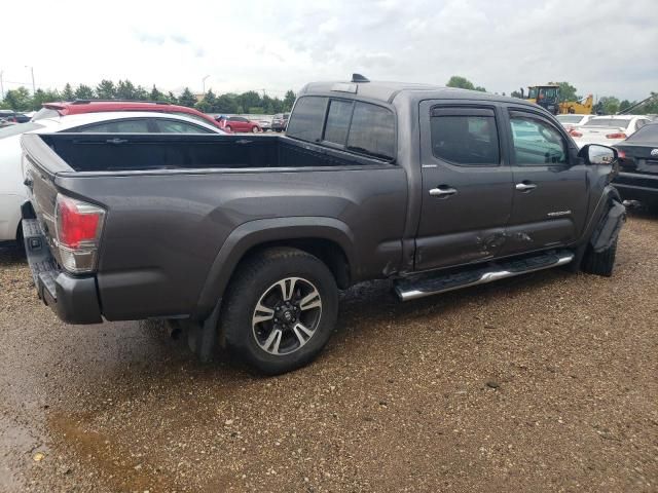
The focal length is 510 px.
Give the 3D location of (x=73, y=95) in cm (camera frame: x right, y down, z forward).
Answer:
(-2513, -1491, 5056)

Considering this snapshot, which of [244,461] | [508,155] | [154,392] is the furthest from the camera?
[508,155]

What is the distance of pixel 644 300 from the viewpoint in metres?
4.81

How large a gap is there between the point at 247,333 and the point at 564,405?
1.99m

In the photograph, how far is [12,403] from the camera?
3.04m

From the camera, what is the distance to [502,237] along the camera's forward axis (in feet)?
14.1

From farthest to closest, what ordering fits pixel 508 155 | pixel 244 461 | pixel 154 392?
pixel 508 155 > pixel 154 392 > pixel 244 461

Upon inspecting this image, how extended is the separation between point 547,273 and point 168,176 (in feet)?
14.0

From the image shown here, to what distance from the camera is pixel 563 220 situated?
4.77 m

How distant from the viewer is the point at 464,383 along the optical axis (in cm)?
335

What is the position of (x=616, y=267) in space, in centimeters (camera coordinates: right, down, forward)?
(322, 24, 576)

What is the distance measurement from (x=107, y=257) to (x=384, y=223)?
1772 mm

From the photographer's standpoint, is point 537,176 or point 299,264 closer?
point 299,264

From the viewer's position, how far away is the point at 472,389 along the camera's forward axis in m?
3.28

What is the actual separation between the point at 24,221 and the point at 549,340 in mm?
4034

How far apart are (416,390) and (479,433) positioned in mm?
503

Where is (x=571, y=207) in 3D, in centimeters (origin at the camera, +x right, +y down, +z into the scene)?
(225, -36, 478)

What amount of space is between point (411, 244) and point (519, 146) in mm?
1481

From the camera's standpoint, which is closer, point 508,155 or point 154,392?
point 154,392

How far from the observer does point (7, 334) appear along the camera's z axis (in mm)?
3863

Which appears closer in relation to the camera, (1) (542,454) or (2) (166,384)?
(1) (542,454)

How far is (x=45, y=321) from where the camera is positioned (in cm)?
406

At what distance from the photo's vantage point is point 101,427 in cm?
284
